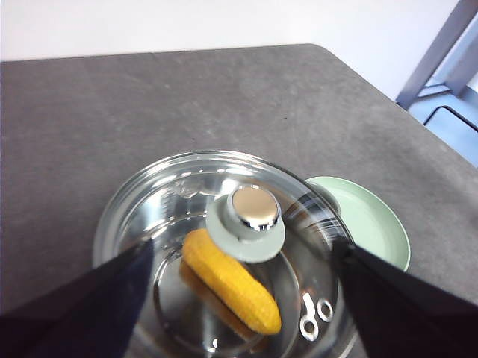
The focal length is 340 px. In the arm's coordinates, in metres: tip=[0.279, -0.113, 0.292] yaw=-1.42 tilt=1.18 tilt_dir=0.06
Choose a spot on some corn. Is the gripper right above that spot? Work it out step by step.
Corn: at (231, 281)
Spot straight below the gripper: below the picture
Offset right in the picture: about 0.030 m
Offset up in the picture: about 0.091 m
Picture right, in the arm's axes = (cos(yaw), sin(yaw)) = (cos(-1.42), sin(-1.42)) = (0.150, -0.989)
Picture up, in the arm's axes = (-sin(yaw), cos(yaw)) = (0.989, 0.150)
Move = offset right * picture right + offset up * picture up = 0.030 * (0.150, -0.989) + 0.091 * (0.989, 0.150) = (0.094, -0.016) m
Target = tip + move = (0.279, -0.113) + (0.094, -0.016) = (0.373, -0.129) m
Distance to move = sqrt(0.094^2 + (-0.016)^2) = 0.095 m
Lined up (within 0.02 m)? 0.095 >= 0.02, so no
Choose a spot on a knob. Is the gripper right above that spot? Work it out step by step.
Knob: at (247, 224)
Spot straight below the gripper: below the picture
Offset right in the picture: about 0.023 m
Offset up in the picture: about 0.087 m
Picture right, in the arm's axes = (cos(yaw), sin(yaw)) = (cos(-1.42), sin(-1.42)) = (0.150, -0.989)
Picture up, in the arm's axes = (-sin(yaw), cos(yaw)) = (0.989, 0.150)
Move = offset right * picture right + offset up * picture up = 0.023 * (0.150, -0.989) + 0.087 * (0.989, 0.150) = (0.089, -0.010) m
Target = tip + move = (0.279, -0.113) + (0.089, -0.010) = (0.368, -0.123) m
Distance to move = sqrt(0.089^2 + (-0.010)^2) = 0.090 m
Lined up (within 0.02 m)? 0.090 >= 0.02, so no
